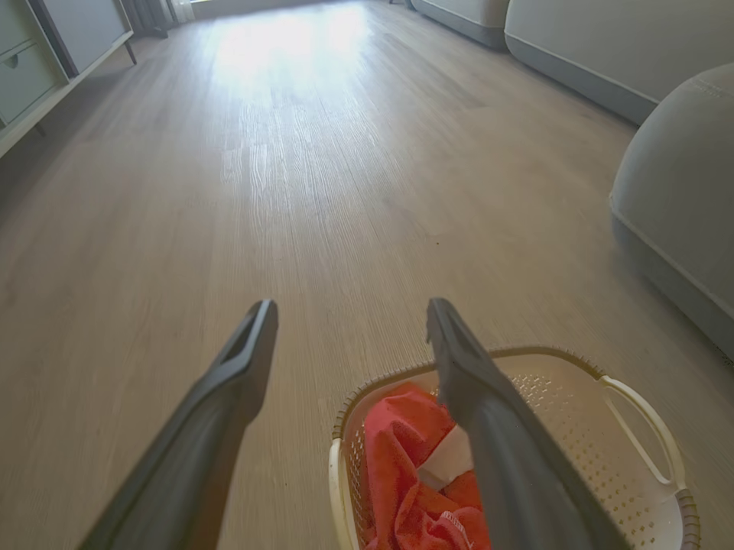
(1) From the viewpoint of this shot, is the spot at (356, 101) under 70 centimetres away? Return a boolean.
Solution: False
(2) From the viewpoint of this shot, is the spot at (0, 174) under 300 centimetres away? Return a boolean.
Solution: True
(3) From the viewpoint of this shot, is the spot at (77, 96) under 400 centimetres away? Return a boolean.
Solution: True
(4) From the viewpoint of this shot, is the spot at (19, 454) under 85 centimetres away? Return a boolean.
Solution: True
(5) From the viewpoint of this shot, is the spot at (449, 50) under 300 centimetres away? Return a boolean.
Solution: True
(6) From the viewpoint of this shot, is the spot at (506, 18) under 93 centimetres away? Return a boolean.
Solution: False
